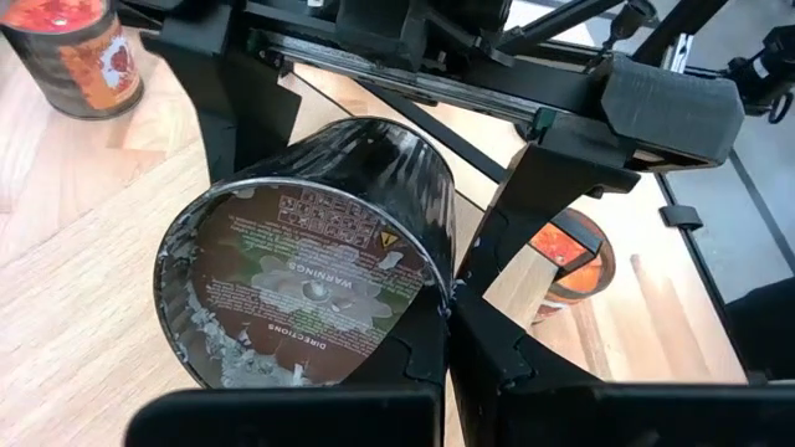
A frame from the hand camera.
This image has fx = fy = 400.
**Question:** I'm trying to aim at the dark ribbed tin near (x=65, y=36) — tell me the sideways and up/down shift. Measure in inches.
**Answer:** Just 9.9 inches to the left and 3.4 inches up.

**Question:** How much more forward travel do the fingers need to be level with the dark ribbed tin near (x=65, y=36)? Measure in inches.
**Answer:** Approximately 8.5 inches.

